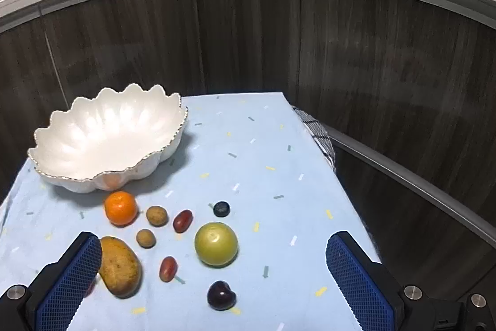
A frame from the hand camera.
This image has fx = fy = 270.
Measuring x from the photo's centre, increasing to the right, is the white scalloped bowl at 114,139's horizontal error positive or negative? negative
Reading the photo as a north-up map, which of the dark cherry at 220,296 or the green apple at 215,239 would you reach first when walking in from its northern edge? the green apple
